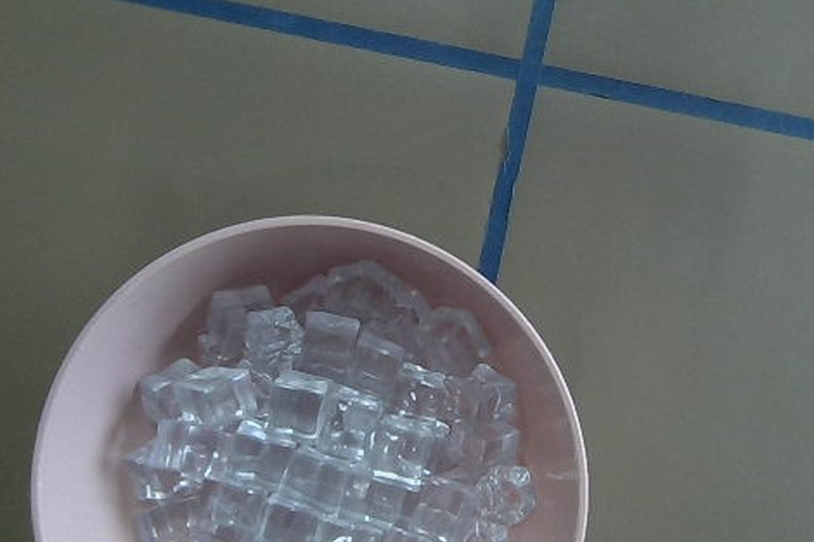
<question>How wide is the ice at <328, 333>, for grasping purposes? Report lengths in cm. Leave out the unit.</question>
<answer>2.0</answer>
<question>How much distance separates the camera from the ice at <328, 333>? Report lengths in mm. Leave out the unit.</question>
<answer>338</answer>
